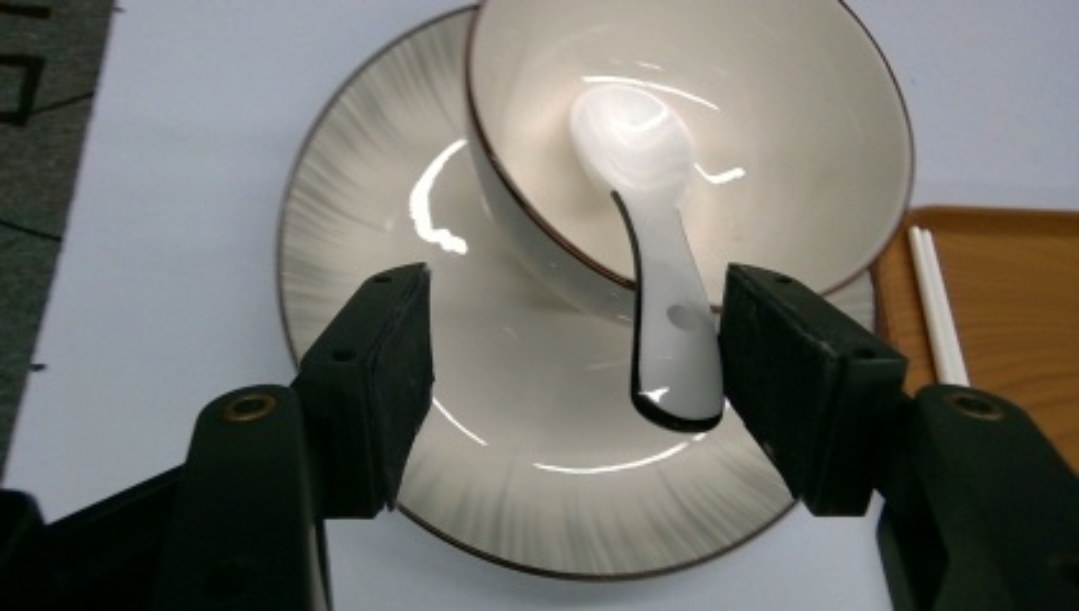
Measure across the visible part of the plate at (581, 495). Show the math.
True size: about 15.7 cm
Edges: (331, 102), (642, 574)
Size in the image = sqrt((642 - 331)^2 + (574 - 102)^2) = 565 px
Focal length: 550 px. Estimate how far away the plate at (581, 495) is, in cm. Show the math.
Depth = focal length * true size / size in the image = 550 * 15.7 / 565 = 15.3 cm
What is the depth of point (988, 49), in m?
0.252
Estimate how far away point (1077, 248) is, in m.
0.228
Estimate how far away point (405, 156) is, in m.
0.182
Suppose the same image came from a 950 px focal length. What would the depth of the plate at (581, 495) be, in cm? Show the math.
Depth = focal length * true size / size in the image = 950 * 15.7 / 565 = 26.4 cm
